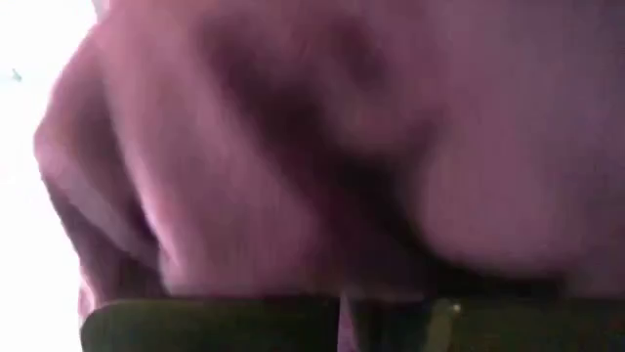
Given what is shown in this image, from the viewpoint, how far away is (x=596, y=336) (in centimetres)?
3.6

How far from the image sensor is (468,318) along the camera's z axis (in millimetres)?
36

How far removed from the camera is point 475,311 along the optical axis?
0.036m

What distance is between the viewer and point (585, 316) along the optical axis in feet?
0.115

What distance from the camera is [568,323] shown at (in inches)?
1.39

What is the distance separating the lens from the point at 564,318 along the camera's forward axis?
0.035 m

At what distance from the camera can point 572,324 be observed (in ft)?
0.116

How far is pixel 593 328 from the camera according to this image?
36 mm
